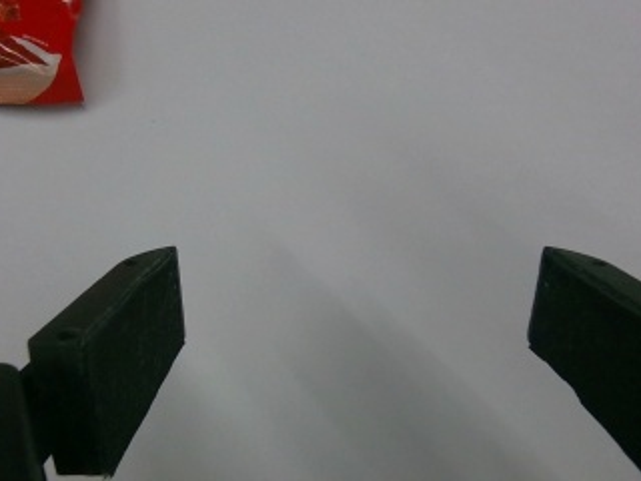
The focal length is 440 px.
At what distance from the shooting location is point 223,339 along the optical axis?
14.1cm

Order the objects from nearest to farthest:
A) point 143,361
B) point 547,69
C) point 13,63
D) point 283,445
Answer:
point 143,361 → point 283,445 → point 13,63 → point 547,69

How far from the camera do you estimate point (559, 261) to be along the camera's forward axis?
87 millimetres

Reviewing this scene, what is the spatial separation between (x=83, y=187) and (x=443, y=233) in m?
0.139

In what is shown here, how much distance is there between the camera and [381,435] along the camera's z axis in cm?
12.9

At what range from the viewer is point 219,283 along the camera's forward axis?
0.150 m

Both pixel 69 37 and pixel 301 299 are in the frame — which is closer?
pixel 301 299

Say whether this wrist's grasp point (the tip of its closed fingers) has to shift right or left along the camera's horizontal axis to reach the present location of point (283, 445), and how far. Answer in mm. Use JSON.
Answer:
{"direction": "left", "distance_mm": 19}

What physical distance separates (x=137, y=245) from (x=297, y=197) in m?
0.061

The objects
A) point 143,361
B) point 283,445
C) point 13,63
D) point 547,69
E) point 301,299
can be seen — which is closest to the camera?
point 143,361

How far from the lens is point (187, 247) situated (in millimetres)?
156

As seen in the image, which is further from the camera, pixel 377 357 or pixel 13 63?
pixel 13 63

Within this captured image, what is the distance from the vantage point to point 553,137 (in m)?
0.192

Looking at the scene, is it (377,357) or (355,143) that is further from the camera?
(355,143)

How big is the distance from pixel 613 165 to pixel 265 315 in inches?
6.33

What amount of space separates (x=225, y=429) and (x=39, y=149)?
13.5 centimetres

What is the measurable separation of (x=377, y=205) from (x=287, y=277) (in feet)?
0.151

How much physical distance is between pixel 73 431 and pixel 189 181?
11.9cm

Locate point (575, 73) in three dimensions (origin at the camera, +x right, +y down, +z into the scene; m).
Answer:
(0.126, -0.083, 0.214)

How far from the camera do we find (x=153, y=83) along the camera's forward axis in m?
0.197

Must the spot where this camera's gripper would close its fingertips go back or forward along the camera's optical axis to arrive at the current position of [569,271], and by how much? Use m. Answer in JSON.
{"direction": "back", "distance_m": 0.028}

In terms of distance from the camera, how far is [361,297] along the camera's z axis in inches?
5.93

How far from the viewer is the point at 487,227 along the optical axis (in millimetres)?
167

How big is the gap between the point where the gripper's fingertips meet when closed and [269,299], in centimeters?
4.6

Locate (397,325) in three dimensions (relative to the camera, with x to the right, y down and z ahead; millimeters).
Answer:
(26, 29, 146)

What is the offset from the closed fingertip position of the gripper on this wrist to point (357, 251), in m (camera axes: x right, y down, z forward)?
(0.005, -0.002, 0.047)

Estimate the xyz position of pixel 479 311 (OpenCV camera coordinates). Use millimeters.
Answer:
(55, 25, 150)
